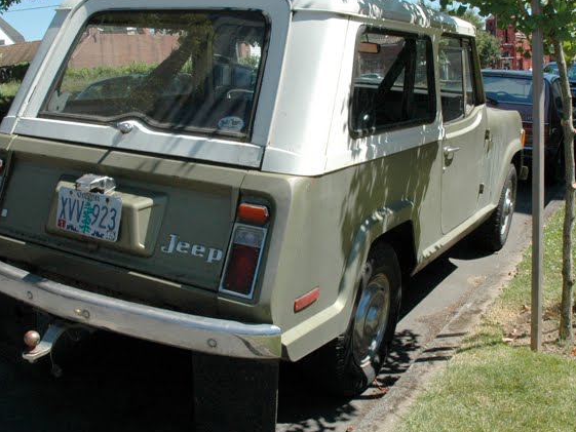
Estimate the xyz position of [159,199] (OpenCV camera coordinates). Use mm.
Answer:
(-615, -79, 3420)

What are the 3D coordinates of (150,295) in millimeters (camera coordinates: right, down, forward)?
(-659, 379, 3425)

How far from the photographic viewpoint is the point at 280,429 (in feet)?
13.1

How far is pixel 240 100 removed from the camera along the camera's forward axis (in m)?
3.59

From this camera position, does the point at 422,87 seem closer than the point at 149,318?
No

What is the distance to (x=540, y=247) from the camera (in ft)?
15.0

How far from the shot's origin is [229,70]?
3695mm

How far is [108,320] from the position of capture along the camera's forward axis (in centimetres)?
321

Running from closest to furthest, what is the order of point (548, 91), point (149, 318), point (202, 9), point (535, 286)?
1. point (149, 318)
2. point (202, 9)
3. point (535, 286)
4. point (548, 91)

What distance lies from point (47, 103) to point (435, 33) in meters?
2.56

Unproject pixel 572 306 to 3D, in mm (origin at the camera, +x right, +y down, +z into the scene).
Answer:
(2041, 648, 5251)

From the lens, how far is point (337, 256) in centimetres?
355

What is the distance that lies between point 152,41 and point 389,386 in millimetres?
2535

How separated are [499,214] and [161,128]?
4.41 m

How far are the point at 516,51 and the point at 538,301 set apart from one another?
1787mm

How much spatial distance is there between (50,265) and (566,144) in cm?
327

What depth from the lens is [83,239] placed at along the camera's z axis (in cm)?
358

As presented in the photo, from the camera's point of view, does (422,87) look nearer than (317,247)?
No

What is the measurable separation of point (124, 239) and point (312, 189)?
94 cm

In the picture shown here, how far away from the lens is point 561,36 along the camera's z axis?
4227 millimetres

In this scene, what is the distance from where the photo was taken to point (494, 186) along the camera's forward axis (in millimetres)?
6411

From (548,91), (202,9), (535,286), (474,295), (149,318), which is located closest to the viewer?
(149,318)

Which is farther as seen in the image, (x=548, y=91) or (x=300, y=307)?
(x=548, y=91)
